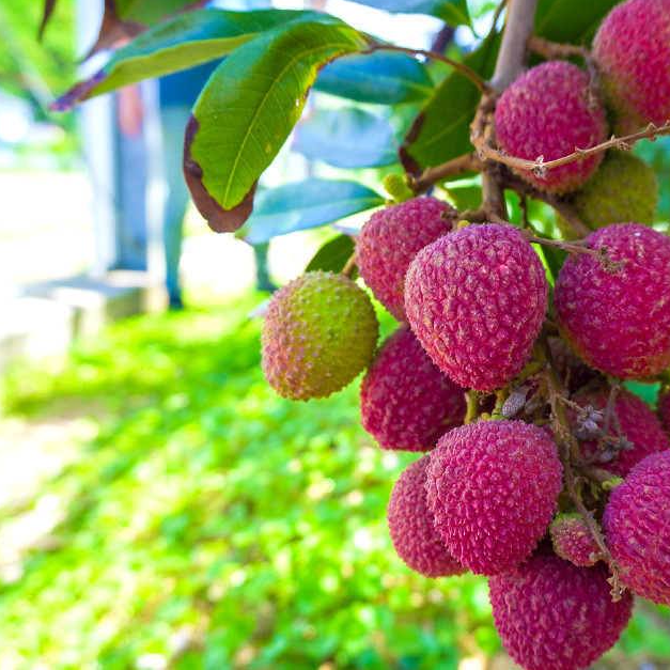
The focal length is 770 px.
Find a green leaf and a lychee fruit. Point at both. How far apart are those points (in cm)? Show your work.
Green leaf: pixel (186, 46), depth ≈ 18.2 cm
Lychee fruit: pixel (477, 302), depth ≈ 14.9 cm
Difference across the image ≈ 9.1 cm
Depth difference = 18.2 − 14.9 = 3.3 cm
Distance = √(difference across the image² + depth difference²) = √(9.1² + 3.3²) = 9.7 cm
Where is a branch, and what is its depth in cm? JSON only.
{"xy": [579, 152], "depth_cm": 14.9}
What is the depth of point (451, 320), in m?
0.151
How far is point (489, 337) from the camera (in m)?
0.148
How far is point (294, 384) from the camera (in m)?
0.190
